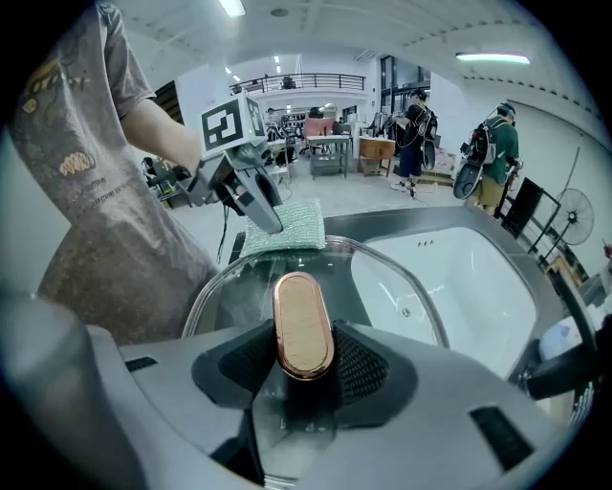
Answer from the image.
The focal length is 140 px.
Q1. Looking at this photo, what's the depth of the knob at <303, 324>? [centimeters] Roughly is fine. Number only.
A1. 9

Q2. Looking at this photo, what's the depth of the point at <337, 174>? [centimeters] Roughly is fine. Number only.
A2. 279

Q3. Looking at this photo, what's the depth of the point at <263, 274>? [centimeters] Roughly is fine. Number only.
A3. 21

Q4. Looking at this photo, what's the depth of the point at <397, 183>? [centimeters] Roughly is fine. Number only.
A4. 248

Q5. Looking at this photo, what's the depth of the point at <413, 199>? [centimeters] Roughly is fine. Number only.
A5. 202

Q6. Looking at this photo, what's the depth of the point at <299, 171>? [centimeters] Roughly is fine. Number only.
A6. 299

